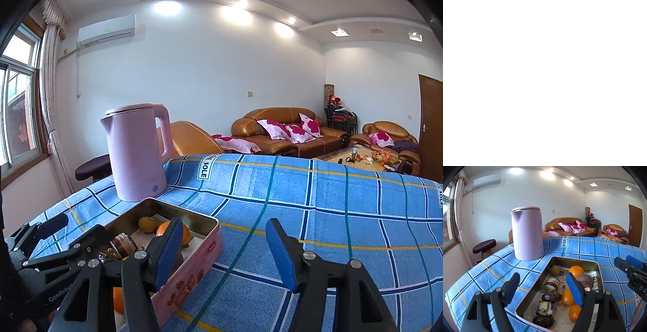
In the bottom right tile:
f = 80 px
Tell me the distance from the camera to the point at [570, 260]. -> Looks like 228mm.
Checking: how far is the pink metal tin at [570, 259] from the yellow-brown fruit at [554, 271]? -> The distance is about 60mm.
At what distance from the camera does the dark stool at [484, 246] appear? -> Around 1210mm.
What's the distance to the yellow-brown fruit at [554, 271] from the camera position? -> Depth: 220mm.
Report the point-to-point distance between the point at [498, 239] and the tall pink kettle at [527, 233]. -> Estimated: 1881mm.
